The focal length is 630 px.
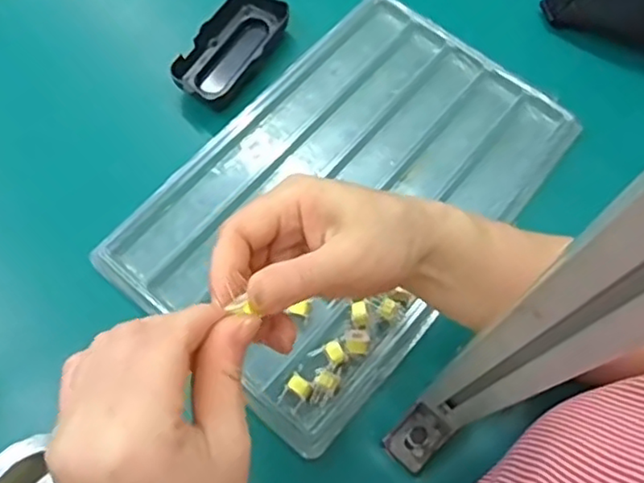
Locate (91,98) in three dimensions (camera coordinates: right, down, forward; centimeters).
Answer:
(-22.1, -13.7, 60.1)

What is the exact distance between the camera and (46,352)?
554 millimetres

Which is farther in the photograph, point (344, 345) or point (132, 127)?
point (132, 127)

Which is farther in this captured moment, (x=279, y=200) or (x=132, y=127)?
(x=132, y=127)

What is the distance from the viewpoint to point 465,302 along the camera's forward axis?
1.090 ft

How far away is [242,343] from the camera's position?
0.799ft

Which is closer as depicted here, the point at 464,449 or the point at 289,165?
the point at 464,449

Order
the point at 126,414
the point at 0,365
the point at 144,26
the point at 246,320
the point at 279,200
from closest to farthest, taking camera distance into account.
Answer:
the point at 126,414
the point at 246,320
the point at 279,200
the point at 0,365
the point at 144,26

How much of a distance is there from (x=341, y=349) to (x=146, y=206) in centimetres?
17.5

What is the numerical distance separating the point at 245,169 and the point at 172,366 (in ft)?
0.896

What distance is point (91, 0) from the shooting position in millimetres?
581

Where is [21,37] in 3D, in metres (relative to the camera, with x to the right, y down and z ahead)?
(-0.267, -0.182, 0.559)

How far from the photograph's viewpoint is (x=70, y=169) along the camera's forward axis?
0.596 m

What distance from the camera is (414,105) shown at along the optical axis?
1.677 feet

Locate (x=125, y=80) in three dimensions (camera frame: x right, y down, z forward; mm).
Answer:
(-191, -158, 612)

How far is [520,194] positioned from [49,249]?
0.418 m

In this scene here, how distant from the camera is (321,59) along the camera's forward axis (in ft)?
1.680

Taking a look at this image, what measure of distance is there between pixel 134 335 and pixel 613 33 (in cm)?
44.3

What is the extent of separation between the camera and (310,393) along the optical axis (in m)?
0.402

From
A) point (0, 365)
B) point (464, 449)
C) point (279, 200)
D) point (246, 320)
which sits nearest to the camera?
point (246, 320)

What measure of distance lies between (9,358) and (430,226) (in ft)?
1.324

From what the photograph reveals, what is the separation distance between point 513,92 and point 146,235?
1.002 ft

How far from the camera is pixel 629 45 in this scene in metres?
0.486
